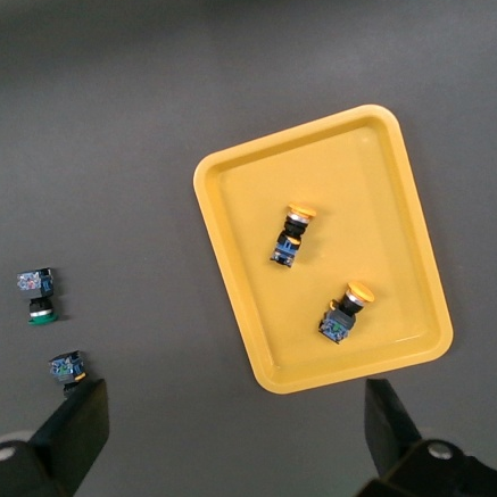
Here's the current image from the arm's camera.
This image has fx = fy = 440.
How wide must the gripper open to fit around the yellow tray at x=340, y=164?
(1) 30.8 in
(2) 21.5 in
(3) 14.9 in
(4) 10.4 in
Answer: (4)
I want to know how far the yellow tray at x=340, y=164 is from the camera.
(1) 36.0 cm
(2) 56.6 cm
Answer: (2)
